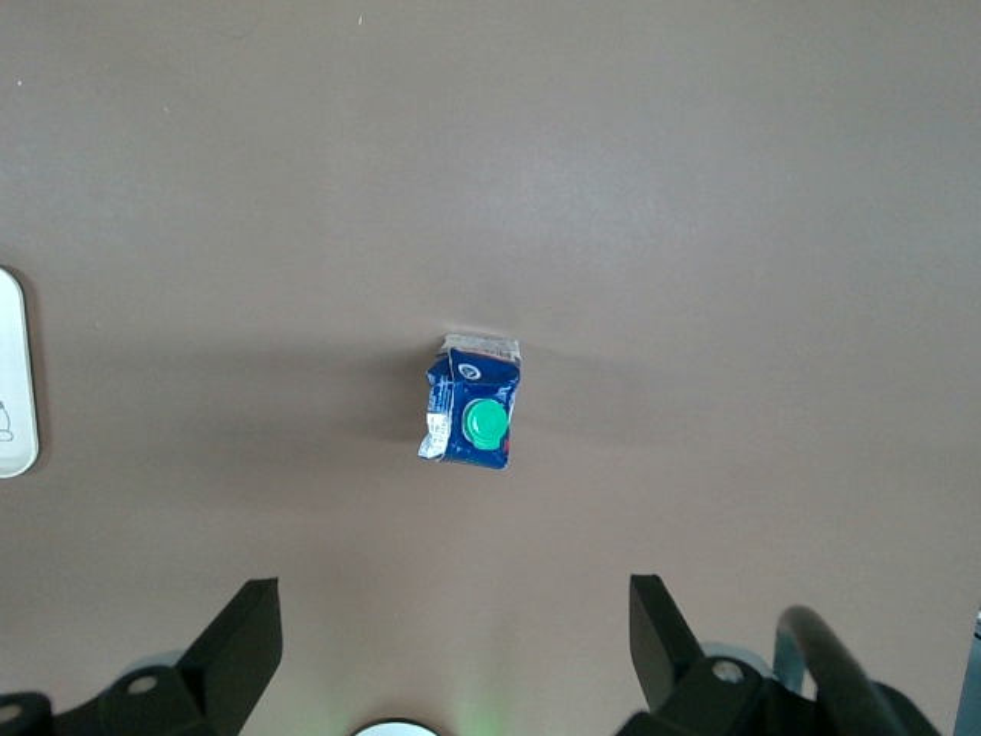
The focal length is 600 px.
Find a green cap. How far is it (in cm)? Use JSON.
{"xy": [485, 417], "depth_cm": 42.0}
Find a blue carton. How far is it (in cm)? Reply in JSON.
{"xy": [475, 374], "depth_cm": 43.5}
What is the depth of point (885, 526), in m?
0.665
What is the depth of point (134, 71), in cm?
55.7
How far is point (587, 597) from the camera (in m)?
0.667
